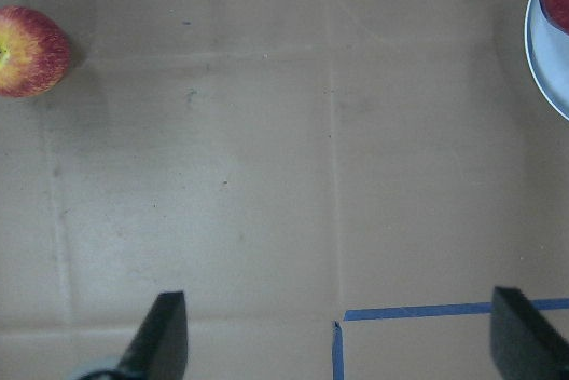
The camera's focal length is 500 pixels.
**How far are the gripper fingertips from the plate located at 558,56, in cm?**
approximately 34.8 cm

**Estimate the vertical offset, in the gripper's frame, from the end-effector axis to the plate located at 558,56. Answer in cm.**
8.2 cm up

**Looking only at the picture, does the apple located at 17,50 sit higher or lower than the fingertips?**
higher

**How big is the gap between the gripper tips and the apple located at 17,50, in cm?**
approximately 32.6 cm

